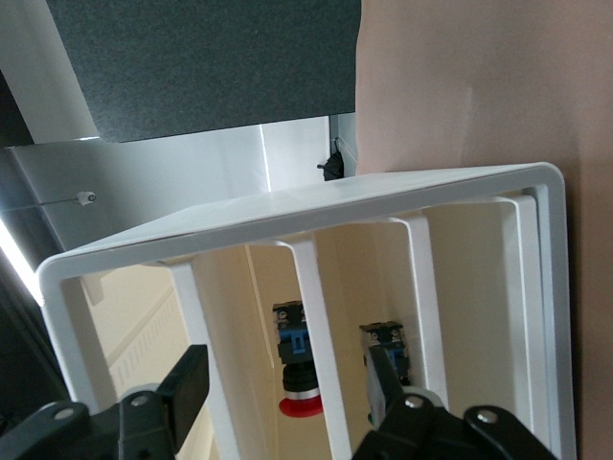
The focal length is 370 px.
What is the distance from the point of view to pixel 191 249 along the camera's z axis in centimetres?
19.3

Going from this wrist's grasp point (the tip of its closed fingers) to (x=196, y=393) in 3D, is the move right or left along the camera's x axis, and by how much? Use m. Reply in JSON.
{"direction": "left", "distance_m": 0.033}

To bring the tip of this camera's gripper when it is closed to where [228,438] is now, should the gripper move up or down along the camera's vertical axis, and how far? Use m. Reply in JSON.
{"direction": "down", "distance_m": 0.058}

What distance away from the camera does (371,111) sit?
21.72 inches

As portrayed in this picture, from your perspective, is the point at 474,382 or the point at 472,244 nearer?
the point at 472,244

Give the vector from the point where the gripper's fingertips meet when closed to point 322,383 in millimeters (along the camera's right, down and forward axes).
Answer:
(18, 25, 51)

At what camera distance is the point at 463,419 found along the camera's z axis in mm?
107

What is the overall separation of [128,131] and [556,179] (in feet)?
9.305

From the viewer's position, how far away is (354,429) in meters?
0.305

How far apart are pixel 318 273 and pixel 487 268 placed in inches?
5.66

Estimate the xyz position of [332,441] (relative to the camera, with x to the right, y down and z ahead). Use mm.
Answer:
(14, 126, 225)

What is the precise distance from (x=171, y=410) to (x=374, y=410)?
0.232ft

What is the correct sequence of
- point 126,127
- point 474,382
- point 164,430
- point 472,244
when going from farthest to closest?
point 126,127 > point 474,382 > point 472,244 > point 164,430

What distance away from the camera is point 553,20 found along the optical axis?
0.211 meters

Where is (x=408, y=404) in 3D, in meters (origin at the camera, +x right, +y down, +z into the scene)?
(0.030, 0.051, 0.110)

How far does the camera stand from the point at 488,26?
10.44 inches

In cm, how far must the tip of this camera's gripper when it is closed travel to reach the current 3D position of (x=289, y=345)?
9.4

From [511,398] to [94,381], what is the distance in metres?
0.279

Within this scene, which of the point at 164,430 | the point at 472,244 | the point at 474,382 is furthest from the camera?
the point at 474,382

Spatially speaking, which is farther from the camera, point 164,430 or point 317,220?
point 317,220

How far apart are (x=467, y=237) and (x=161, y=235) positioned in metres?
0.222

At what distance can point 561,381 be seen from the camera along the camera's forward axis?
233 millimetres

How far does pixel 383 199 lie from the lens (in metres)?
0.198

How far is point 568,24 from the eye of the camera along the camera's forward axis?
0.201 meters

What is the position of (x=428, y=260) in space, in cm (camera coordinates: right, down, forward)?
(6.9, 1.5, 21.5)

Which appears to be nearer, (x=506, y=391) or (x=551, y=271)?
(x=551, y=271)

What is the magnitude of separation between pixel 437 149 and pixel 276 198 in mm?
171
